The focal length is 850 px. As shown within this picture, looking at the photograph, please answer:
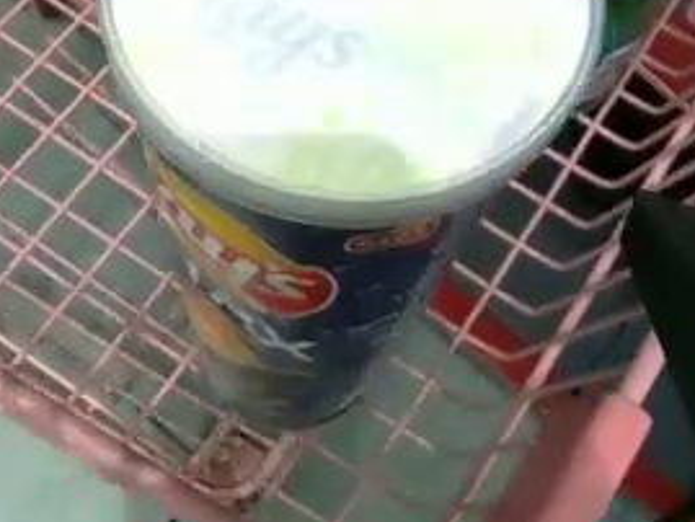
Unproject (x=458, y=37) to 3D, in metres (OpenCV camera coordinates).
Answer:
(0.014, -0.029, 0.110)

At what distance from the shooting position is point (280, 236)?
0.374ft

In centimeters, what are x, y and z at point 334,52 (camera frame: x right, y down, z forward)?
(-0.2, -2.6, 10.7)

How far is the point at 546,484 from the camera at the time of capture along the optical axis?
0.652 feet

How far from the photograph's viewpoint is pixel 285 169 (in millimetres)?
103

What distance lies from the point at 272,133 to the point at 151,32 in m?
0.02

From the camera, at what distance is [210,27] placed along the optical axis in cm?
10.6

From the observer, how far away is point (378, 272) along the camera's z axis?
0.424ft

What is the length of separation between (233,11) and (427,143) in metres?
0.03

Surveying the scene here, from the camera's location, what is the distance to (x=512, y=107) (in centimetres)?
10.9

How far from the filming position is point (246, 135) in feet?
0.34

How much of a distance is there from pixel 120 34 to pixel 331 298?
0.06 m

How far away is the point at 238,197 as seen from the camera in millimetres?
105

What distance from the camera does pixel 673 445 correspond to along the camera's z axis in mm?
883

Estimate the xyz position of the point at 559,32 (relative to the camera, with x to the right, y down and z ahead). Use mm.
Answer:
(27, -30, 113)
